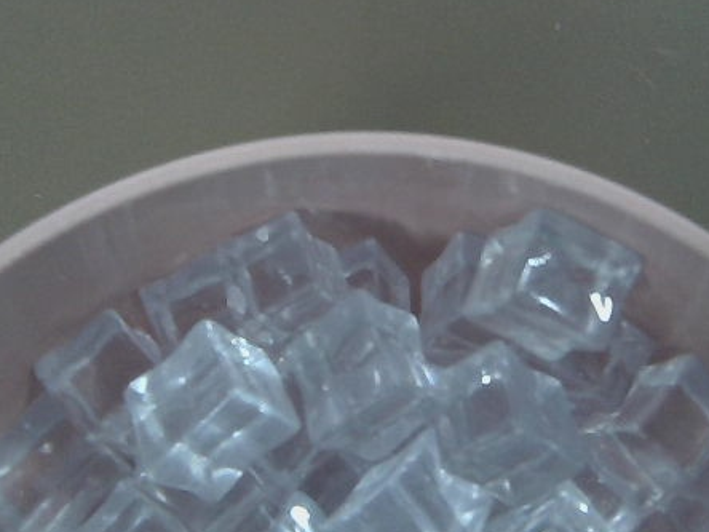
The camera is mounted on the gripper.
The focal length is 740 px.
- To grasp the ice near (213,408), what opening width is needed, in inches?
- Approx. 1.2 in
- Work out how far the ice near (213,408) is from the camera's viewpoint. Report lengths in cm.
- Approx. 14.1 cm
